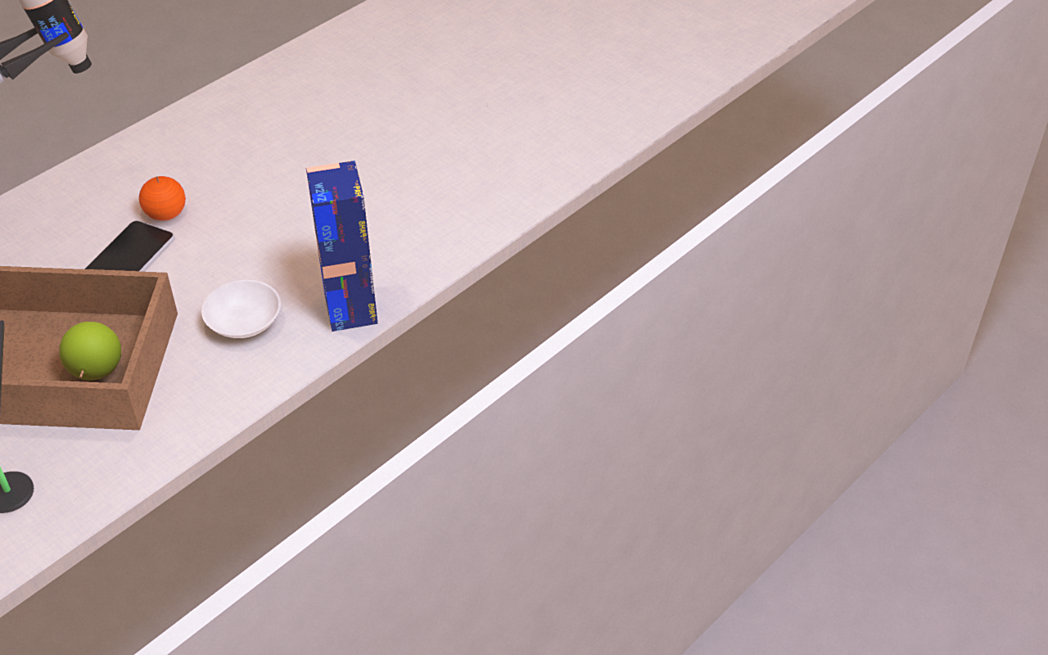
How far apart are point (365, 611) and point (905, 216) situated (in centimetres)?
103.7

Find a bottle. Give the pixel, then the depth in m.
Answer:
[56,24], 1.924 m

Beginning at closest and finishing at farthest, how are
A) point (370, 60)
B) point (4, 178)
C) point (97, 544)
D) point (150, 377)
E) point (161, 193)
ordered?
point (97, 544) < point (150, 377) < point (161, 193) < point (370, 60) < point (4, 178)

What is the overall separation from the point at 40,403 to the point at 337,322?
1.233ft

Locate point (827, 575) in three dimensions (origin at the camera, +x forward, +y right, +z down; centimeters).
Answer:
(241.1, 52.9, 43.3)

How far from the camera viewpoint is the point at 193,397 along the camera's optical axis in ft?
5.646

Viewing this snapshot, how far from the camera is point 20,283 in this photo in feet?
5.860

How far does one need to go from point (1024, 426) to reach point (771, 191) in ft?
4.187

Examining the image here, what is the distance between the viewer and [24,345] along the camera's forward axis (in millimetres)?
1778

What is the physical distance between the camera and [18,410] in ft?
5.479

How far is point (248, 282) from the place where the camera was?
182.5cm

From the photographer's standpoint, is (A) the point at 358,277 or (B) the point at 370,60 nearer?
(A) the point at 358,277

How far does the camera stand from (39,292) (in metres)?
1.796

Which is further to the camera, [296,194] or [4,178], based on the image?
[4,178]

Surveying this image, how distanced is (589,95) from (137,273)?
2.520 ft

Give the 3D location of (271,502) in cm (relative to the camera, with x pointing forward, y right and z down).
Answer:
(252.2, -46.1, 31.9)

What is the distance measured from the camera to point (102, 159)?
6.713ft

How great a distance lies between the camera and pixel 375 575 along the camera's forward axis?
138.4 cm
